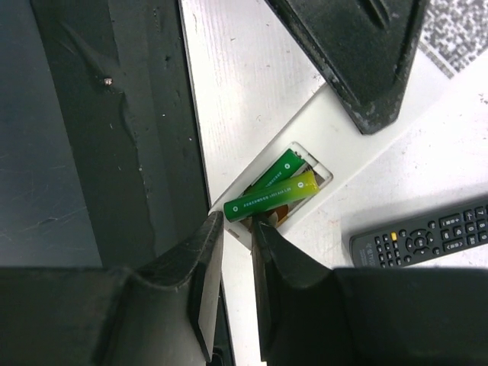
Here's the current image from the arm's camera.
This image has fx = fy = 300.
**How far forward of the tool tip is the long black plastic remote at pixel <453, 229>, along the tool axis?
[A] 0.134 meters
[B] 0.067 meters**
B

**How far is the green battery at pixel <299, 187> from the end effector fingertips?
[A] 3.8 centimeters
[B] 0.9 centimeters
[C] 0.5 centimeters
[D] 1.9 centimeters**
A

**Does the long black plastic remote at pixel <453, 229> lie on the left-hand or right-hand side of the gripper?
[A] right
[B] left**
A

